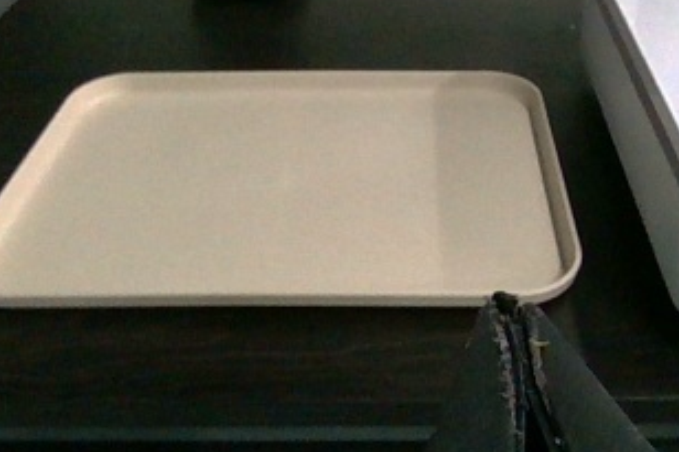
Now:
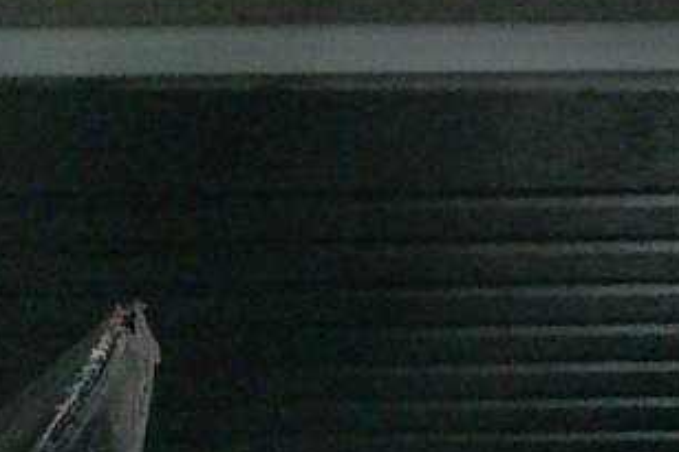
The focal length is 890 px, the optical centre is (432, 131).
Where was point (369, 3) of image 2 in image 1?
[387, 418]
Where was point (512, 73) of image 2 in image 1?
out of view
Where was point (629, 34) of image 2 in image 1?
hidden
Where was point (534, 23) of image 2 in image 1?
hidden
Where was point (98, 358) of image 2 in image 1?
on the gripper
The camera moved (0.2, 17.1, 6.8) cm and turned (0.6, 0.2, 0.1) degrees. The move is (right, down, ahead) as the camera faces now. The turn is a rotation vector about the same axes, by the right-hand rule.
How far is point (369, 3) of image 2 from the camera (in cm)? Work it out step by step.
In image 1: (387, 418)
Lens distortion: small
Without the rotation = (387, 418) rotated by (-0.6, -0.2, -0.1) degrees = (384, 428)
Shift in y = 428 - 3 = 425 px
Pixels from centre = 428 - 131 = 297 px
Depth = (focal length * move down - pixels from centre * move ahead) / shift = (890 * 17.1 - 297 * 6.8) / 425 = (15219 - 2019.6) / 425 = 13199.4 / 425 = 31.1 cm
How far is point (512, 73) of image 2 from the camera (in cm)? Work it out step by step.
In image 1: out of view, so can't triangulate
Estimated depth: about 32.3 cm
